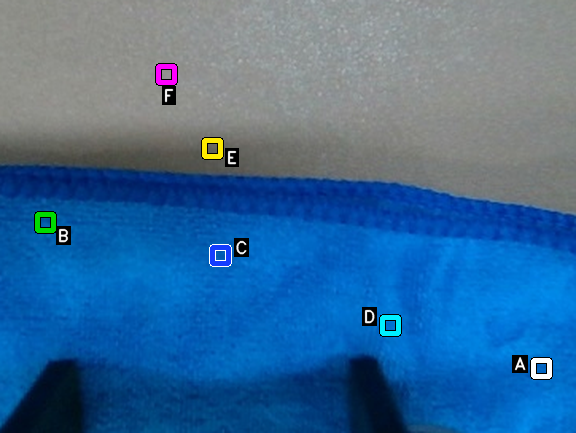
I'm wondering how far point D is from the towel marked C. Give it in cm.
4.4 centimeters.

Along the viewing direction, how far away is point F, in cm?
14.0 centimeters.

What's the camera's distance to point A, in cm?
15.5 centimeters.

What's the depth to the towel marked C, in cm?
14.3 centimeters.

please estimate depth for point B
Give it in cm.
13.9 centimeters.

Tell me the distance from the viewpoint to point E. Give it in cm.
14.5 centimeters.

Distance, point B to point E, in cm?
4.2 centimeters.

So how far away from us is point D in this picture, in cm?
15.0 centimeters.

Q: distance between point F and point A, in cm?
11.4 centimeters.

